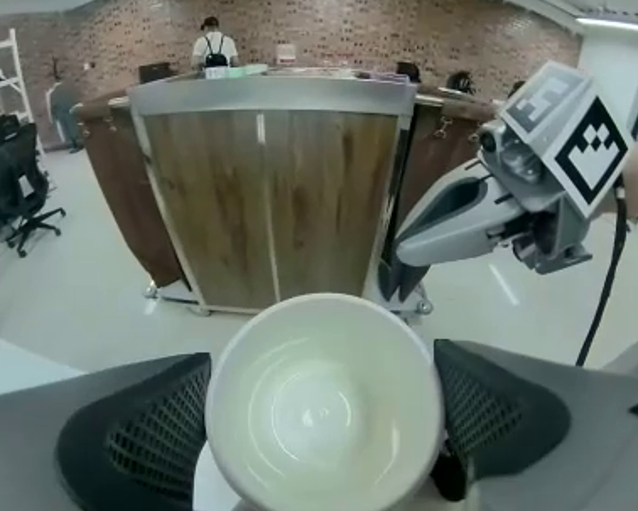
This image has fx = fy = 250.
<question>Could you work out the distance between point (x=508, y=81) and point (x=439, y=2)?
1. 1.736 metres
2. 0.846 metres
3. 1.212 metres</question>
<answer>1</answer>
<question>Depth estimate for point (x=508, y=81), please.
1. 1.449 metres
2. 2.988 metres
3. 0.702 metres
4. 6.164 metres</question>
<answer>2</answer>
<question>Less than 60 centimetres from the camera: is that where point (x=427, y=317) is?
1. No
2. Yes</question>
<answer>1</answer>
